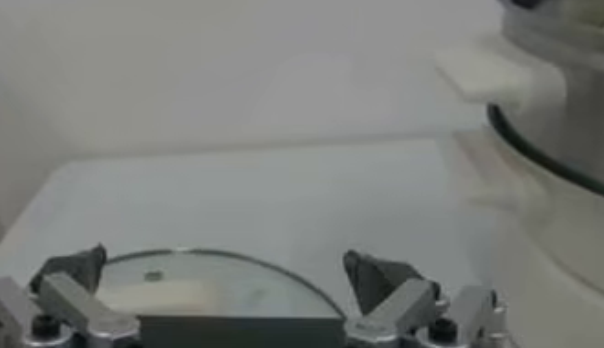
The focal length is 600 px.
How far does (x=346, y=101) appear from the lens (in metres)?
0.712

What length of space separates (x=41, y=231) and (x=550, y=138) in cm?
46.6

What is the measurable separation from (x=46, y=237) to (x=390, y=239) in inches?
12.82

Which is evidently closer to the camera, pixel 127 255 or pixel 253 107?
pixel 127 255

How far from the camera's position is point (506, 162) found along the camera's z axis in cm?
35.3

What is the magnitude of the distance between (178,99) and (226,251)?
0.246m

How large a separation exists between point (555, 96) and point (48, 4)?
1.846ft

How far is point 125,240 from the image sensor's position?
55.9 cm

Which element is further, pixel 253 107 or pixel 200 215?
pixel 253 107

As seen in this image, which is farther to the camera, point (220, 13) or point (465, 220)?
point (220, 13)

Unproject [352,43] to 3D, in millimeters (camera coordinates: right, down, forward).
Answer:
(55, -147, 684)

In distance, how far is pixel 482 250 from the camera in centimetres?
52.9

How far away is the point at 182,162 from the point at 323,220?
20.5 cm

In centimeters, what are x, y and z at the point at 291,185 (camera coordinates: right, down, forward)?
(-1.2, 1.2, 63.8)

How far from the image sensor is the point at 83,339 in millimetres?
152

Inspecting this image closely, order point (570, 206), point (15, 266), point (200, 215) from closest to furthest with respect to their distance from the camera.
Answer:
point (570, 206)
point (15, 266)
point (200, 215)

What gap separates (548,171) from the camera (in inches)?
12.60

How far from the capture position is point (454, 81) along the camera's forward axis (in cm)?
32.1

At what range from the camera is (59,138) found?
725mm

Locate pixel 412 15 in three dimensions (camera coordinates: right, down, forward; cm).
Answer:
(11.9, -17.4, 67.3)

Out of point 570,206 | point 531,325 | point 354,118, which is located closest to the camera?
point 570,206

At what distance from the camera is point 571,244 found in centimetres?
33.2

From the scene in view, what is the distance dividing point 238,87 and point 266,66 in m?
0.040
